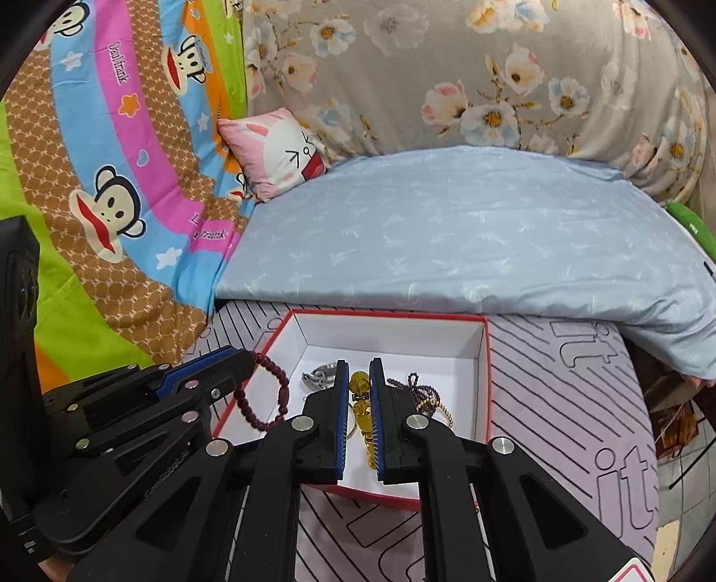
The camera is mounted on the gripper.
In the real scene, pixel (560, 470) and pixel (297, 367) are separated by thirteen inches, point to point.
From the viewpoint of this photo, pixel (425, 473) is two inches away.
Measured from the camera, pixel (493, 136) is thirty-two inches away.
